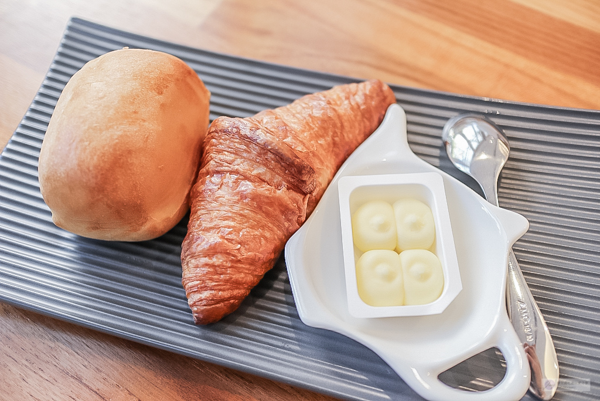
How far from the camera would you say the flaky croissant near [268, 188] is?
247 mm

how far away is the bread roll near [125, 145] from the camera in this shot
232 mm

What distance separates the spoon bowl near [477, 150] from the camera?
274 mm

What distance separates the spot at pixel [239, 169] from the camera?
249 mm

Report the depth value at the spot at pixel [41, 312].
244 mm

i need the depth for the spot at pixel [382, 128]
275 mm

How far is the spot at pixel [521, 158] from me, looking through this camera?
280 mm

